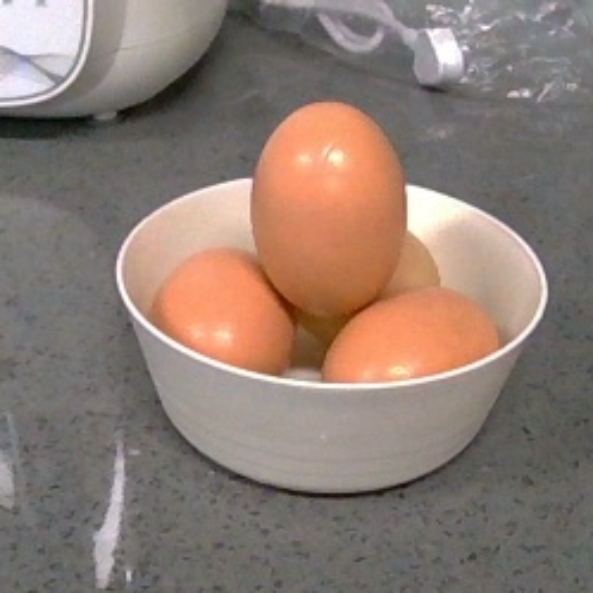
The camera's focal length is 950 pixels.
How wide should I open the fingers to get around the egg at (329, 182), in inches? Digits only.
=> 1.6
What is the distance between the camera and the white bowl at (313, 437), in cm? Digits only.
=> 23.0
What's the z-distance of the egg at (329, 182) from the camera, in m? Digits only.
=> 0.244
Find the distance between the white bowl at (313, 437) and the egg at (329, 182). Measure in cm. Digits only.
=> 6.5
